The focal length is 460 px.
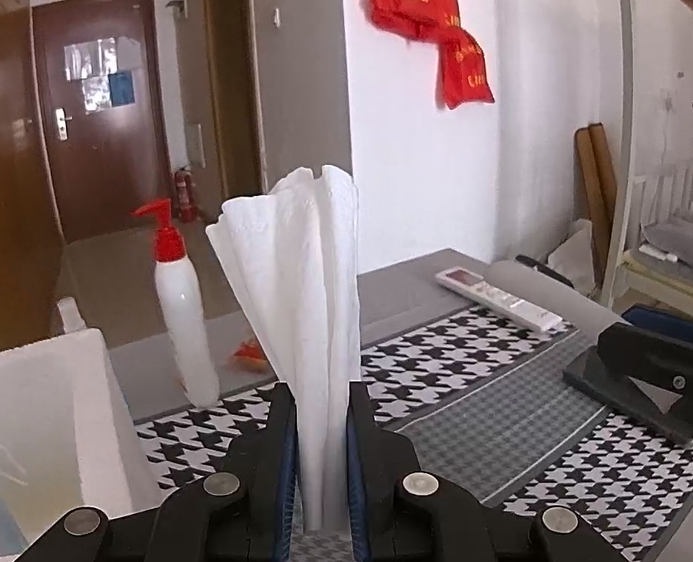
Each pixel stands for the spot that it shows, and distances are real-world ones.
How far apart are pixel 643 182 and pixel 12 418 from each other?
1.720m

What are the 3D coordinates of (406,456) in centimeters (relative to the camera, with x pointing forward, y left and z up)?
(9.0, -1.3, -3.7)

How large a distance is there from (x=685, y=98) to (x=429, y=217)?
4.846 feet

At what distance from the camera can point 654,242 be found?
4.447 feet

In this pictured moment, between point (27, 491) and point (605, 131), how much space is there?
8.802ft

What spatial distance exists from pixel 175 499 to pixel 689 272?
1623 millimetres

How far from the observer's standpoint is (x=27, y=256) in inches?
73.42

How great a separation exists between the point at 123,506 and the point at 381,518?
0.333ft

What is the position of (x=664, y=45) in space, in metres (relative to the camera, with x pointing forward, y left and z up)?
(1.593, -1.569, 1.129)

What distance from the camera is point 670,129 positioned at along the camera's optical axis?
174.2 centimetres

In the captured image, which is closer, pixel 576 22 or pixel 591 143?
pixel 576 22

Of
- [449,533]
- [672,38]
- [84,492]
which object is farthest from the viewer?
[672,38]

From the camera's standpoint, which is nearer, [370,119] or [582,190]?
[370,119]

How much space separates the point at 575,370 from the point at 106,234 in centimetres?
378.6

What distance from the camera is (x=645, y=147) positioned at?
1.883m

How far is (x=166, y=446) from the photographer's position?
0.360 metres

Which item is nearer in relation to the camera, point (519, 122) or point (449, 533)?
point (449, 533)

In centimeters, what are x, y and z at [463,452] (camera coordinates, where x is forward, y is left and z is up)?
(34.8, -9.8, -14.0)

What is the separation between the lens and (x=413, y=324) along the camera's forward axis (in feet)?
1.776

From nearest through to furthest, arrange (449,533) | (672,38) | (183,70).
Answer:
(449,533) → (672,38) → (183,70)

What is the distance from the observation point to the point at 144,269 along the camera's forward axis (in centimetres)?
271.1

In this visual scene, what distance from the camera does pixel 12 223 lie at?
5.413 ft

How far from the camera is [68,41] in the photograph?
8.906ft
